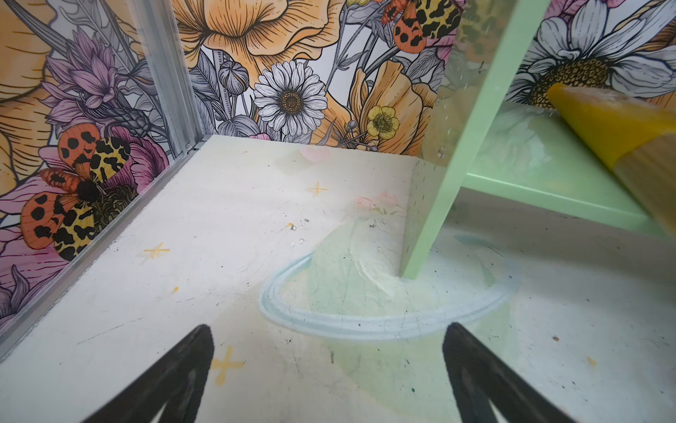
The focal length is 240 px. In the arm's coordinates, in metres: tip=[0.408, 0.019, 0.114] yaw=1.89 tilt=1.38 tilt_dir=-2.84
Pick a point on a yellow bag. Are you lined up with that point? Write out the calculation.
Yellow bag: at (603, 124)
Where the gripper would land if lowered straight down: (315, 417)
Offset right in the image ≈ 0.216 m
Offset up in the image ≈ 0.137 m
Image right, in the arm's axes = (cos(yaw), sin(yaw)) = (cos(1.89), sin(1.89)) = (-0.314, 0.949)
Image up, in the arm's axes = (-sin(yaw), cos(yaw)) = (-0.949, -0.314)
Move = offset right × image right + offset up × image up = 0.216 × (-0.314, 0.949) + 0.137 × (-0.949, -0.314) = (-0.198, 0.162) m
Target = tip + move = (0.408, 0.019) + (-0.198, 0.162) = (0.210, 0.181) m
Distance to move = √((-0.198)² + 0.162²) = 0.256 m
Lined up (within 0.02 m)? 0.256 ≥ 0.02, so no
